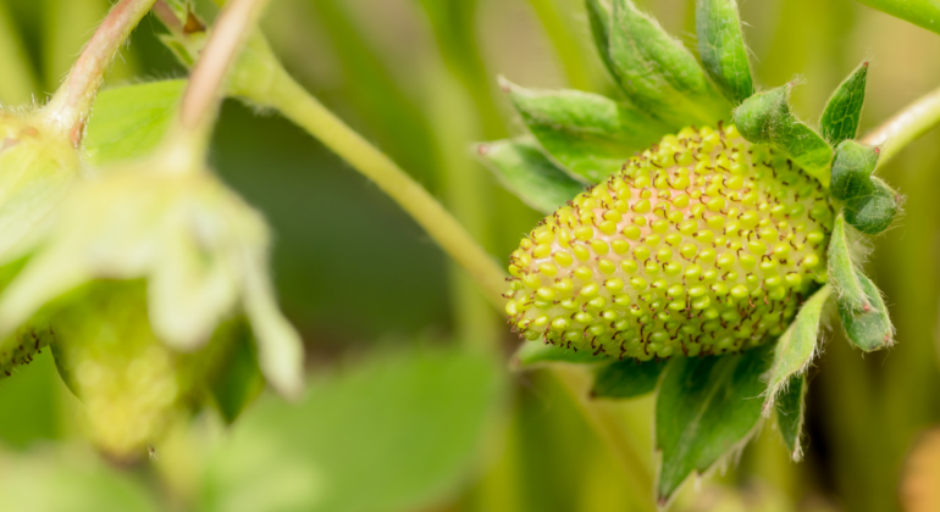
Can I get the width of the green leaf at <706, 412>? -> 0.7 centimetres
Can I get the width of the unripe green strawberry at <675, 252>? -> 1.3 centimetres
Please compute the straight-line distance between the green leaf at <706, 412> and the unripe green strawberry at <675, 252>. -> 1.3 centimetres
